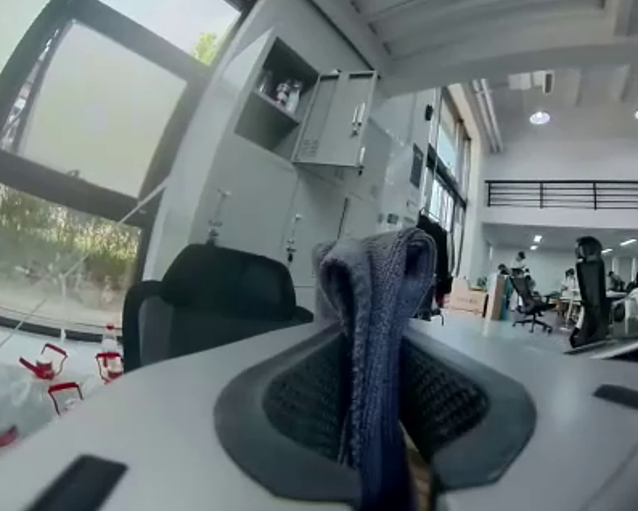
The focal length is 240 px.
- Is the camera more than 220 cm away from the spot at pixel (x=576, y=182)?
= Yes
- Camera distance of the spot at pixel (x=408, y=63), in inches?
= 63.1
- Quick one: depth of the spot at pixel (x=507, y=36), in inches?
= 37.4
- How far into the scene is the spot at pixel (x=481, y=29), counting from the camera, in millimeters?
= 1049
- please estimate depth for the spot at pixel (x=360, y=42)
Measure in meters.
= 1.432
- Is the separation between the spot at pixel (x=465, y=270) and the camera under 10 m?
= Yes
